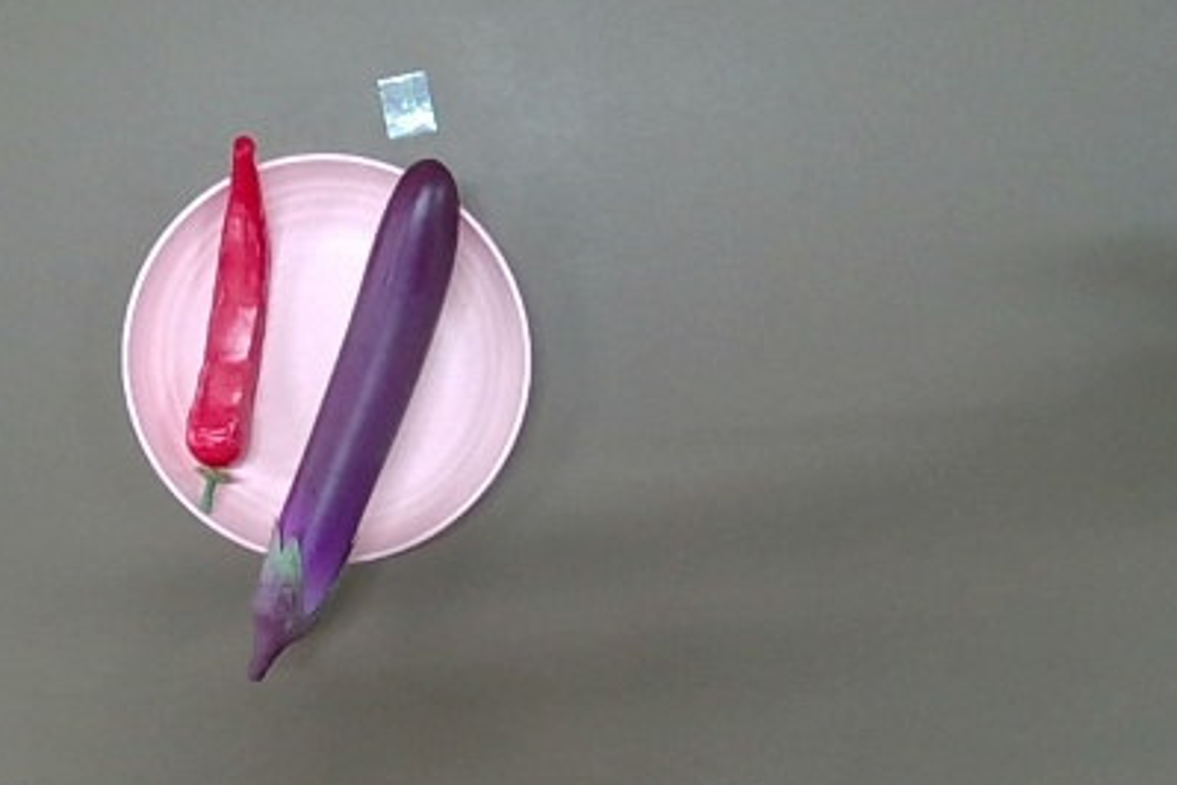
will need to grip the long glossy purple eggplant near (417, 240), how wide is it

3.8 cm.

Estimate how far from the lens the pink plate near (325, 199) is.

55.9 cm.

What is the longest measurement of the long glossy purple eggplant near (417, 240)?

24.9 cm.

